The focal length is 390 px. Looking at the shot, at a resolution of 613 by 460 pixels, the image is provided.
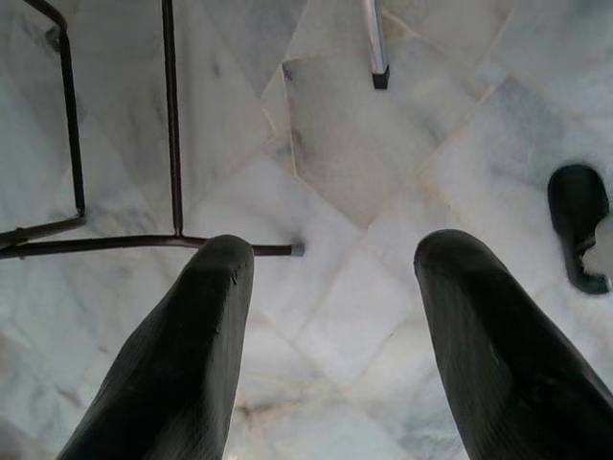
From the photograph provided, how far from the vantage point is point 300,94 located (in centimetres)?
66.9

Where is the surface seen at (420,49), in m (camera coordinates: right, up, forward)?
(0.166, 0.276, 0.590)

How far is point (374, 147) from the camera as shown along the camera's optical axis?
2.098ft

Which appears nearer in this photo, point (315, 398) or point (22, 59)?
point (315, 398)

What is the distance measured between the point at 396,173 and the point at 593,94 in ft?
0.929

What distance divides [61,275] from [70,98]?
1.673 feet

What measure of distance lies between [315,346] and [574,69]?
608mm

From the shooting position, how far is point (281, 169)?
707mm

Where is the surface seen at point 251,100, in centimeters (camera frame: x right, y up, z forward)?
(-10.9, 23.7, 70.5)

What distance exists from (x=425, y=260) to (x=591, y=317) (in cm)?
61.5

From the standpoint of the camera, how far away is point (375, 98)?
625 millimetres

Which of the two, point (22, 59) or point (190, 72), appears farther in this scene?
point (22, 59)

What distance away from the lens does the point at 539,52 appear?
0.537 meters

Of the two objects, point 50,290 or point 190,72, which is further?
point 50,290

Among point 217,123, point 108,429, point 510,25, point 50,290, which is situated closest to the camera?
point 108,429

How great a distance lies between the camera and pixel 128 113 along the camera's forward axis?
84.8 centimetres

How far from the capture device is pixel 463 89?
0.579 m

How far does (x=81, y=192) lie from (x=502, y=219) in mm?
798

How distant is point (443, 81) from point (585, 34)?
18.3cm

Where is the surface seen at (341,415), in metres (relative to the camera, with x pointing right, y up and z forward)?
(0.059, -0.362, 0.755)

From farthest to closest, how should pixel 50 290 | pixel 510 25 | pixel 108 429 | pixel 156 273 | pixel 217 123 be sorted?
1. pixel 50 290
2. pixel 156 273
3. pixel 217 123
4. pixel 510 25
5. pixel 108 429

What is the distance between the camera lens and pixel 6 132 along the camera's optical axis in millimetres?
1019

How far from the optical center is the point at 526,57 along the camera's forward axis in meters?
0.545
